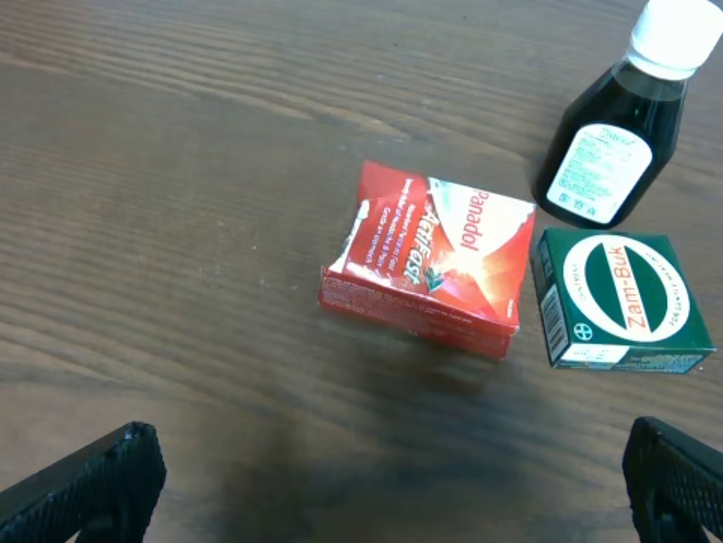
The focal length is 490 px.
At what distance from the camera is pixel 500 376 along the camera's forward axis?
0.698ft

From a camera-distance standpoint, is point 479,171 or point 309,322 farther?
point 479,171

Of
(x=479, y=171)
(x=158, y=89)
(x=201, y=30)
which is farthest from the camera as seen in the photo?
(x=201, y=30)

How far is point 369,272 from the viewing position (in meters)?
0.204

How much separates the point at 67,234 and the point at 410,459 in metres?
0.196

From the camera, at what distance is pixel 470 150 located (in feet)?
0.963

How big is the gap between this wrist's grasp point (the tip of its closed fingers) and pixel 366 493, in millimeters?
102

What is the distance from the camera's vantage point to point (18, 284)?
0.753 ft

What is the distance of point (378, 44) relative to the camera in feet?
1.157

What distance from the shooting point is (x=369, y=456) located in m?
0.192

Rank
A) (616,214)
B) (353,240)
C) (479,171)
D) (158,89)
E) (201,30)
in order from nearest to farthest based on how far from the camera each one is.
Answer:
(353,240), (616,214), (479,171), (158,89), (201,30)

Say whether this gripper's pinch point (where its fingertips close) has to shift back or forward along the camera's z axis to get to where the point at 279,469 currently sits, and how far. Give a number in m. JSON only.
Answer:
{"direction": "forward", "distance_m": 0.093}

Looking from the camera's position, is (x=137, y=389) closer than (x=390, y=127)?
Yes

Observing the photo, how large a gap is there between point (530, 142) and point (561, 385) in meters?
0.159

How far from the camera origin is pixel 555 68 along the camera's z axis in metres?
0.348

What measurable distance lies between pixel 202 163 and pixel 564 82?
251 millimetres

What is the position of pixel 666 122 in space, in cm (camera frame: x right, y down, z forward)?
(13.4, -6.5, 20.8)

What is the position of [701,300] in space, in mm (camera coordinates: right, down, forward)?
(172, 15, 239)

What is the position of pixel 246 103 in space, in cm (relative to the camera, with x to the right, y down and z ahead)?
(-7.2, -10.5, 30.9)

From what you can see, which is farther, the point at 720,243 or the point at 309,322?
the point at 720,243

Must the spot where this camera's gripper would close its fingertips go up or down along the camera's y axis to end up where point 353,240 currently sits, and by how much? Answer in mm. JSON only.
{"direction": "up", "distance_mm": 47}

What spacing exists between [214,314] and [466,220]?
0.121m

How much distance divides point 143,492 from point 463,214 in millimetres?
168

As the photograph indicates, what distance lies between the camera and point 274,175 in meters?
0.275

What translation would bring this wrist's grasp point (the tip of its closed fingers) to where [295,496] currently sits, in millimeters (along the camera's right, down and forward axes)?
(-27, 50, 88)

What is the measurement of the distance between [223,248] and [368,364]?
0.094 meters

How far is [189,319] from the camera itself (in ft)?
0.731
